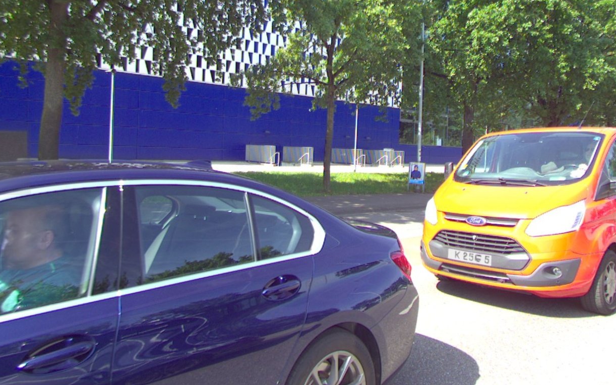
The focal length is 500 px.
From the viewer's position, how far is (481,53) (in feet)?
71.6

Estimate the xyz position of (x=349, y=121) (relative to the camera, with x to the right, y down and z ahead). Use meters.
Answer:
(3.27, -5.42, 39.57)

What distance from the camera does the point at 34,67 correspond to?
1645cm

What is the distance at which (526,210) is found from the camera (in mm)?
5022

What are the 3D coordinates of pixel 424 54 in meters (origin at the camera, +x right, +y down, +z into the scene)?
(4.49, -5.15, 19.14)

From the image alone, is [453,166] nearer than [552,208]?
No

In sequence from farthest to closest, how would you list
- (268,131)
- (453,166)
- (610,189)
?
(268,131), (453,166), (610,189)

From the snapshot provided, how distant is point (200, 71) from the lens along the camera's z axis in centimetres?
3610

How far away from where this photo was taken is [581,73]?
2295 cm

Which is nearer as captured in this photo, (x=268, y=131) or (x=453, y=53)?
(x=453, y=53)

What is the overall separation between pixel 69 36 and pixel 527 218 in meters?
11.1

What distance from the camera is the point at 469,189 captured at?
572 cm

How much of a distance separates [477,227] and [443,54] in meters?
20.5

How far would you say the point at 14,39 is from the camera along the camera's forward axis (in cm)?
1419

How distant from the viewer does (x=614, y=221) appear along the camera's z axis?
17.3 ft

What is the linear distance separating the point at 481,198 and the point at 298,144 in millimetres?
31083

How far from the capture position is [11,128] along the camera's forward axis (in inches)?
938

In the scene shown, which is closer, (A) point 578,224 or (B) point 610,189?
(A) point 578,224

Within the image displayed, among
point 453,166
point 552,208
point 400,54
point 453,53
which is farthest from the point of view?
point 453,53

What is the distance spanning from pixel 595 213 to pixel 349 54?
14.1 metres

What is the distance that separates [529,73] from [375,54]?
9.17m

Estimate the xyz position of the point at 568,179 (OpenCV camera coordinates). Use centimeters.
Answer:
(271, -14, 531)

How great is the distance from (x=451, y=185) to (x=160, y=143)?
2547cm
